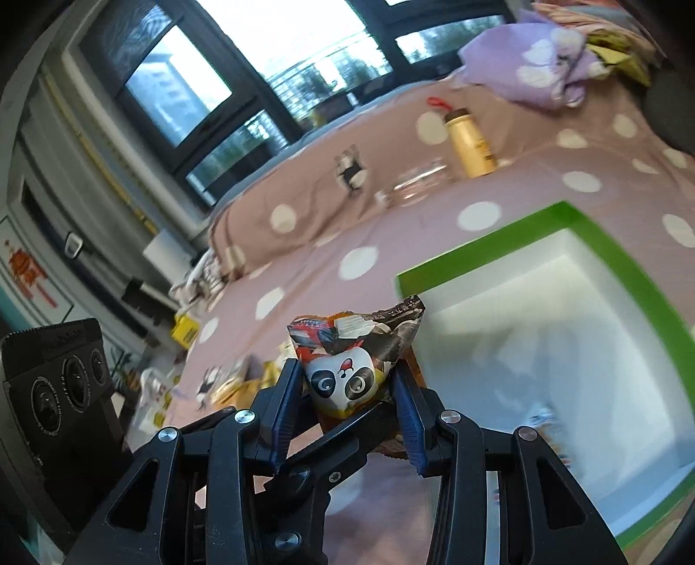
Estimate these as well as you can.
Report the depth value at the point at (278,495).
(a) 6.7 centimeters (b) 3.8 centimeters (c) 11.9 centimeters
a
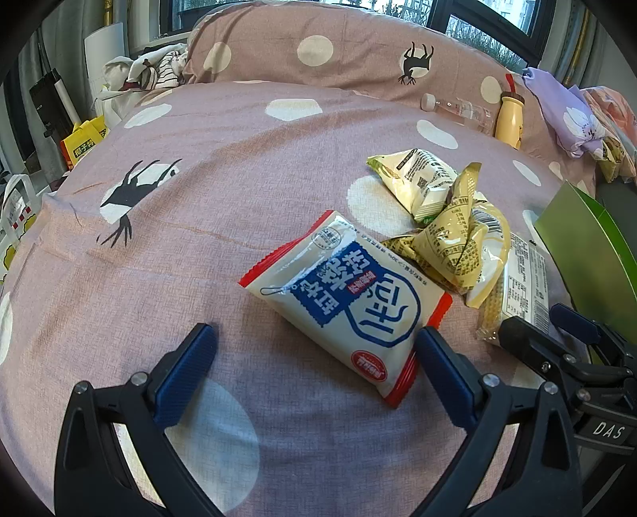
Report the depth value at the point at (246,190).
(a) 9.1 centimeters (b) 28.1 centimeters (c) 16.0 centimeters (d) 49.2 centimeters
c
